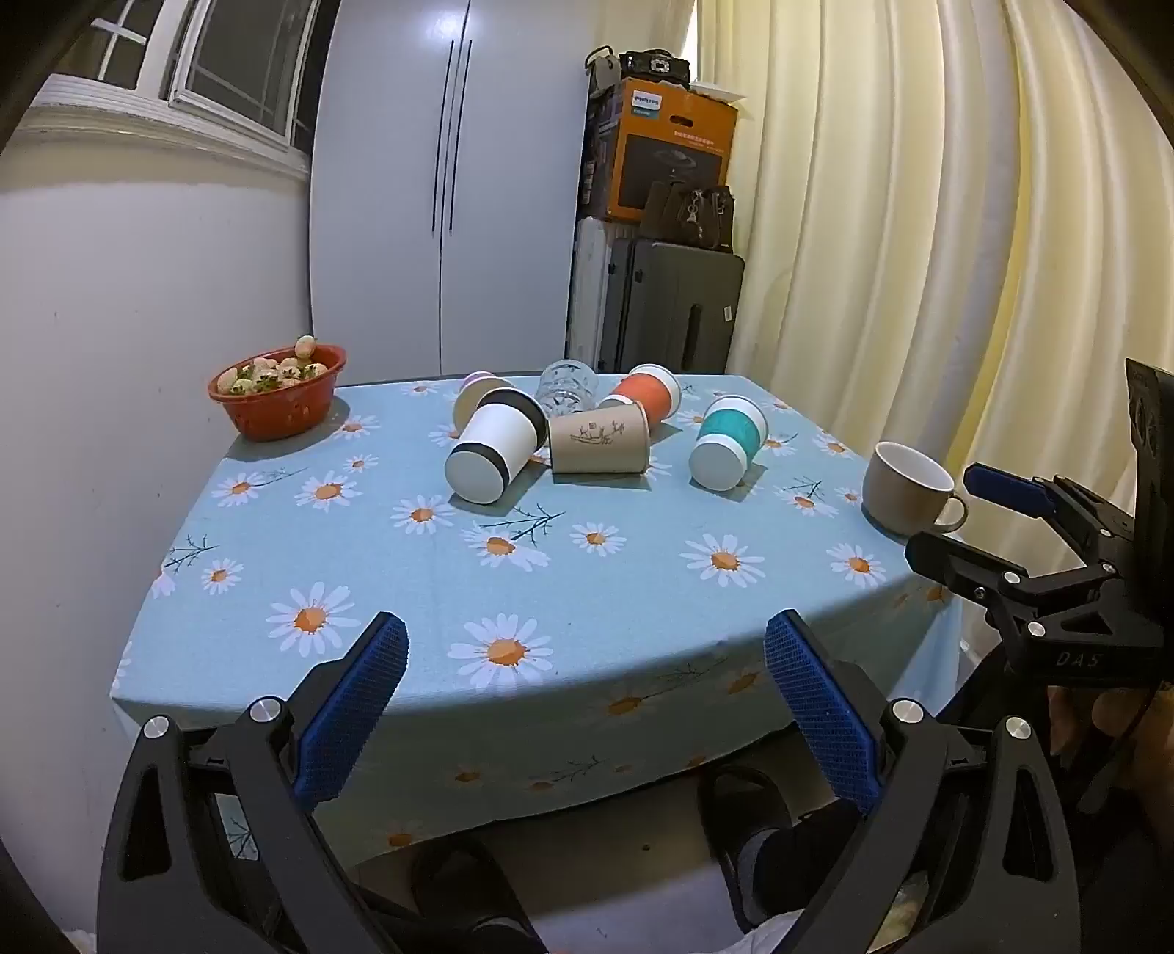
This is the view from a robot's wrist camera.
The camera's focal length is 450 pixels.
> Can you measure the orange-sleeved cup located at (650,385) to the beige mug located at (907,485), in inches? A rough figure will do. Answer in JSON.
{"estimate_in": 12}
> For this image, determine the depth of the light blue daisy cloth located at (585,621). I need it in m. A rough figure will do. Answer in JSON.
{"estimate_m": 0.28}
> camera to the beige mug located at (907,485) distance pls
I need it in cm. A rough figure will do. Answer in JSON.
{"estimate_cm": 36}
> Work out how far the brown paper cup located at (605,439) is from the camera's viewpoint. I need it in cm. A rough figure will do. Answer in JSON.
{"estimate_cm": 40}
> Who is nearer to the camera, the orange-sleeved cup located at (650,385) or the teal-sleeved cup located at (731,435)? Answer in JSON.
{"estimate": "teal-sleeved cup"}
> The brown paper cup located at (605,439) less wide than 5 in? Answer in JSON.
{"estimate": true}
